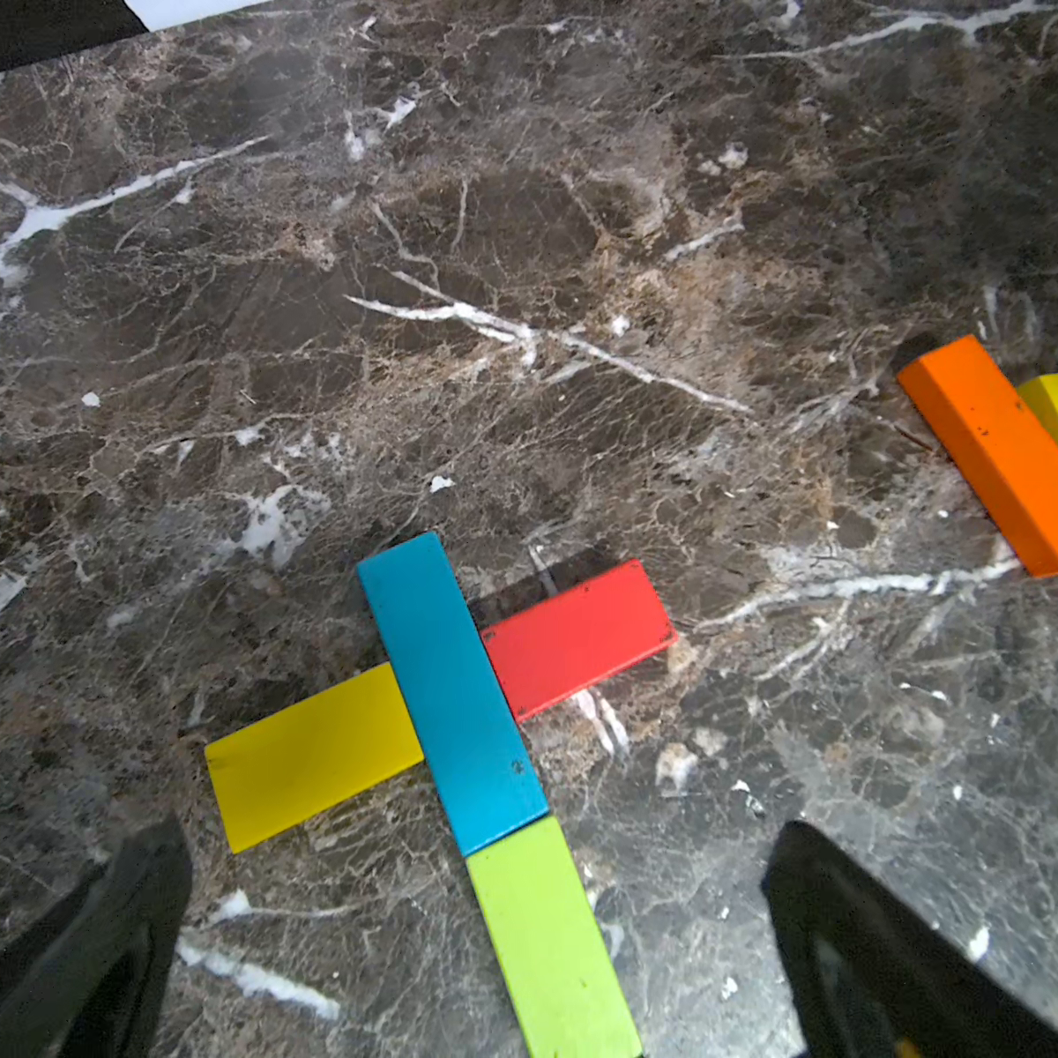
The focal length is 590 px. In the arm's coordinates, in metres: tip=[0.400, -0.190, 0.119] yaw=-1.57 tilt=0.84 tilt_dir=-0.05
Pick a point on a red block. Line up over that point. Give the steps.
Red block: at (595, 629)
Spot straight below the gripper: (448, 806)
Gap right in the picture ≈ 0.048 m
Gap up in the picture ≈ 0.049 m
Picture right, in the arm's axes = (cos(yaw), sin(yaw)) = (cos(-1.57), sin(-1.57)) = (0.001, -1.000)
Picture up, in the arm's axes = (-sin(yaw), cos(yaw)) = (1.000, 0.001)
Move = gap right · picture right + gap up · picture up = 0.048 · (0.001, -1.000) + 0.049 · (1.000, 0.001) = (0.049, -0.048) m
Goal = tip + move = (0.400, -0.190) + (0.049, -0.048) = (0.449, -0.238) m
Distance to move = √(0.049² + (-0.048)²) = 0.069 m
Lined up to begin with (within 0.02 m)? 0.069 ≥ 0.02, so no
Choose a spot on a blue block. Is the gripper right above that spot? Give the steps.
Blue block: at (459, 711)
Spot straight below the gripper: (448, 806)
Gap right in the picture ≈ 0.004 m
Gap up in the picture ≈ 0.025 m
Picture right, in the arm's axes = (cos(yaw), sin(yaw)) = (cos(-1.57), sin(-1.57)) = (0.001, -1.000)
Picture up, in the arm's axes = (-sin(yaw), cos(yaw)) = (1.000, 0.001)
Move = gap right · picture right + gap up · picture up = 0.004 · (0.001, -1.000) + 0.025 · (1.000, 0.001) = (0.025, -0.004) m
Goal = tip + move = (0.400, -0.190) + (0.025, -0.004) = (0.425, -0.194) m
Distance to move = √(0.025² + (-0.004)²) = 0.025 m
Lined up (within 0.02 m)? 0.025 ≥ 0.02, so no
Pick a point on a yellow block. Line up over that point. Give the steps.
Yellow block: at (336, 743)
Spot straight below the gripper: (448, 806)
Gap right in the picture ≈ -0.034 m
Gap up in the picture ≈ 0.016 m
Picture right, in the arm's axes = (cos(yaw), sin(yaw)) = (cos(-1.57), sin(-1.57)) = (0.001, -1.000)
Picture up, in the arm's axes = (-sin(yaw), cos(yaw)) = (1.000, 0.001)
Move = gap right · picture right + gap up · picture up = -0.034 · (0.001, -1.000) + 0.016 · (1.000, 0.001) = (0.016, 0.034) m
Goal = tip + move = (0.400, -0.190) + (0.016, 0.034) = (0.416, -0.156) m
Distance to move = √(0.016² + 0.034²) = 0.038 m
Lined up to begin with (within 0.02 m)? 0.038 ≥ 0.02, so no
